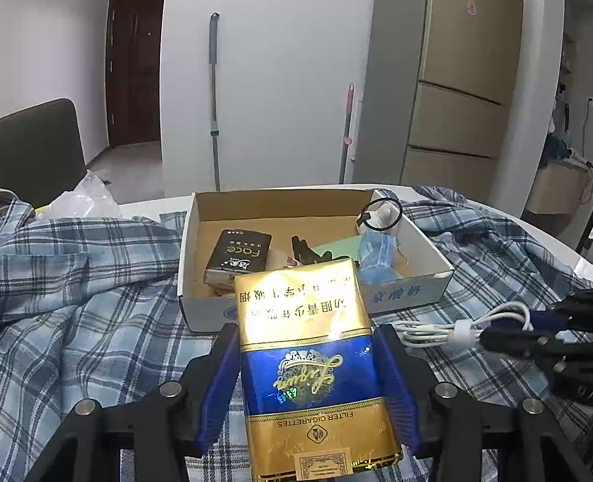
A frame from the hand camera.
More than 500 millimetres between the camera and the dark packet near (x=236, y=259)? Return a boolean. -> False
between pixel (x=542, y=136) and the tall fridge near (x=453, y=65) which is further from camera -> Pixel (x=542, y=136) is the farther one.
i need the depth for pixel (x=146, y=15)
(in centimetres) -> I'd estimate 262.3 centimetres.
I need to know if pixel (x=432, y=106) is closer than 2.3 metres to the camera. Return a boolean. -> True
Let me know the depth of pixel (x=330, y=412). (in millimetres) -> Approximately 98 millimetres.
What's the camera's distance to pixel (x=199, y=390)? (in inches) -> Somewhere near 3.0 inches.
